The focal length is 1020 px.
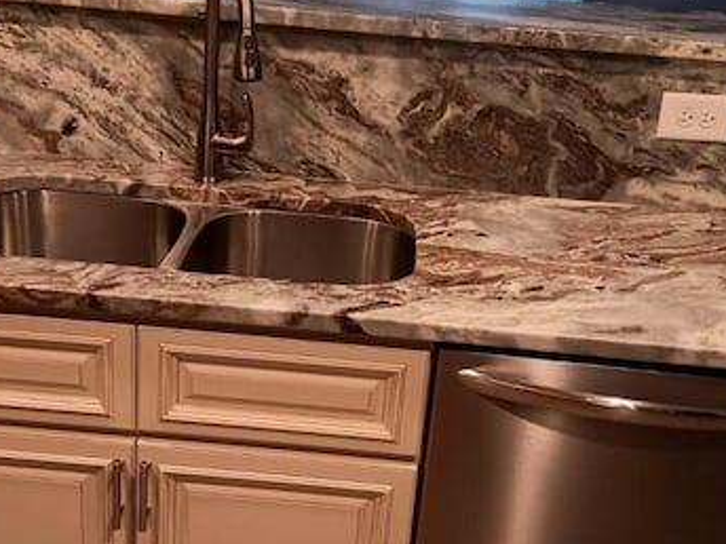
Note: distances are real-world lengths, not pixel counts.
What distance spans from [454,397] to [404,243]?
432mm

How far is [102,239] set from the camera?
1.79 metres

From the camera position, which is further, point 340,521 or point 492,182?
point 492,182

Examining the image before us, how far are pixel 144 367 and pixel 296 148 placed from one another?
0.62 metres

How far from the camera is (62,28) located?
1.78 meters

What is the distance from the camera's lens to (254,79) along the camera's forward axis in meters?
1.59

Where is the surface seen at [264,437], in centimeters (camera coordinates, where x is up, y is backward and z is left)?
(-23, -140, 13)

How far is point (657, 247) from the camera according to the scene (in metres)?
1.64

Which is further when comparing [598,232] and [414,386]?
[598,232]

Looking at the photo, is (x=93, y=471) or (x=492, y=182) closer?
(x=93, y=471)

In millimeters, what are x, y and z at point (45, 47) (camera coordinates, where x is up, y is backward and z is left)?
(397, -1796, 562)

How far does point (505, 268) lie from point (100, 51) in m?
0.83

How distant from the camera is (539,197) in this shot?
6.06ft

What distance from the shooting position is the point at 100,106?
6.02 feet

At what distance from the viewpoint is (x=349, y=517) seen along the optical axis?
1438 mm

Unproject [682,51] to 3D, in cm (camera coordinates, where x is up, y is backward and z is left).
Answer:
(36, -170, -53)

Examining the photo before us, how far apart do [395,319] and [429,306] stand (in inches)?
2.5

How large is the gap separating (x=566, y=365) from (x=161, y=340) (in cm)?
53

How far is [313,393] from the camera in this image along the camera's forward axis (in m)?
1.37

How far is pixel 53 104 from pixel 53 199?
19 cm

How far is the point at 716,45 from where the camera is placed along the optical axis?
1.69 meters
